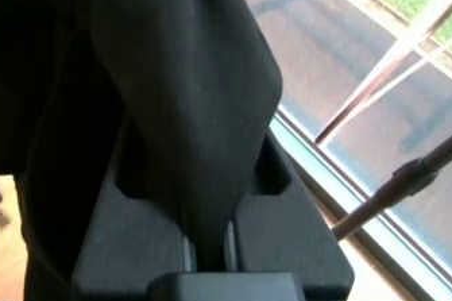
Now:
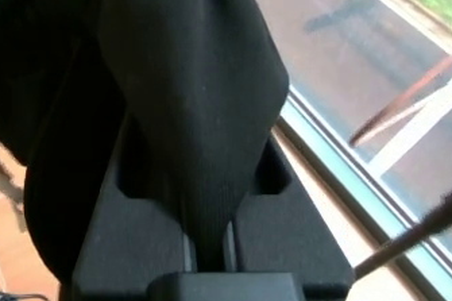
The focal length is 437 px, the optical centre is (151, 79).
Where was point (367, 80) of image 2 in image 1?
[312, 55]
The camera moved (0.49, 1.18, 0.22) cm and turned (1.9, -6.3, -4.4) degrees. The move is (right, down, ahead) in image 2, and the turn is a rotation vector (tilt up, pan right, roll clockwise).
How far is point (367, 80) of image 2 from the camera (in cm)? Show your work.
Same point in image 1: (312, 55)
Lens distortion: small
Corrected for the turn = (312, 55) rotated by (-1.9, 6.3, 4.4) degrees = (370, 84)
Parallax in y = 84 - 80 = 4 px, too small to triangulate
Depth ≈ 115.5 cm
